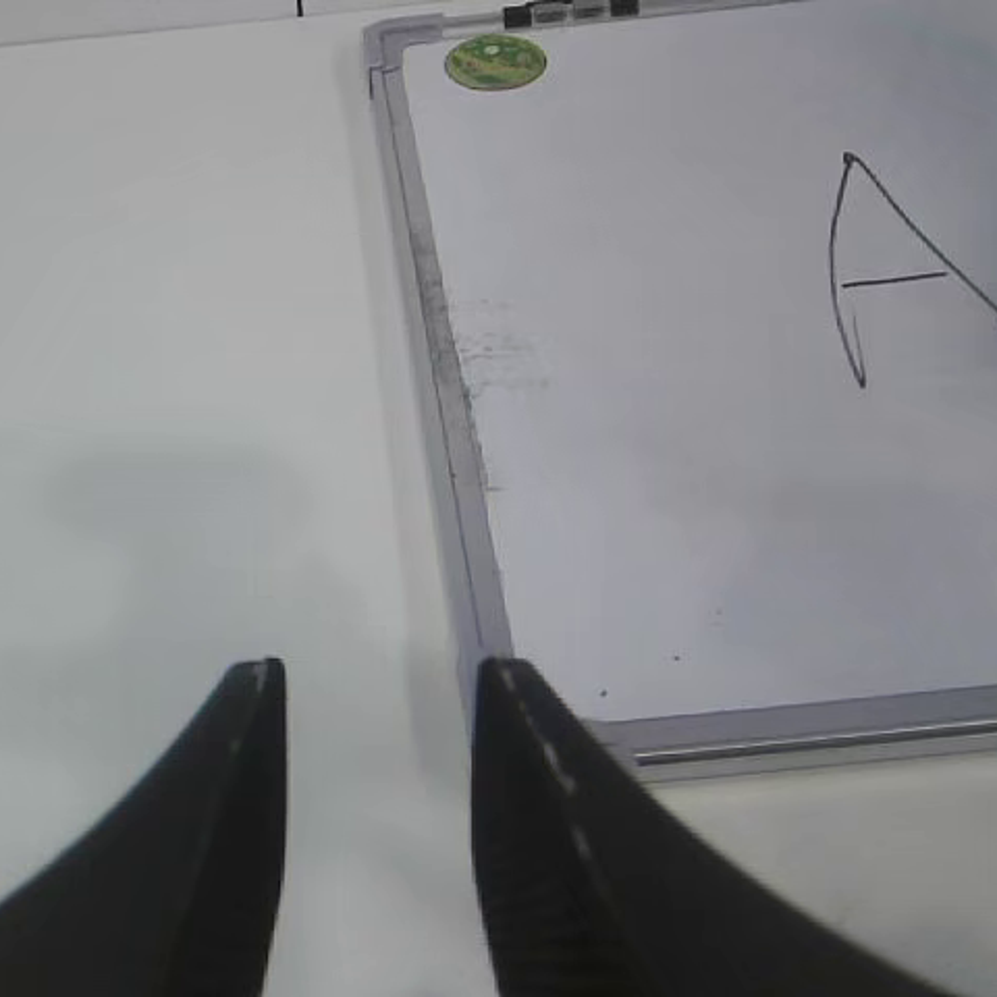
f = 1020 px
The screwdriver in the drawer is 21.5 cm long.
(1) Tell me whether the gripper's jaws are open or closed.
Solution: The gripper's jaws are open.
(2) Operator question: is the board at pixel (692, 522) to the gripper's left in this view? Return a boolean.
Solution: false
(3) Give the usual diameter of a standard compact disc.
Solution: 12 cm
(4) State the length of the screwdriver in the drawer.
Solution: The screwdriver in the drawer is 21.5 cm long.
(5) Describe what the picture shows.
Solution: Two dark gripper jaws reach over a white surface beside a grey-framed whiteboard that has a letter A drawn on it and a green oval sticker in its corner.
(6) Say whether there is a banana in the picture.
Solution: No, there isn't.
(7) Depth of the board at pixel (692, 522) from the viewer?
Solution: approximately 14.2 in
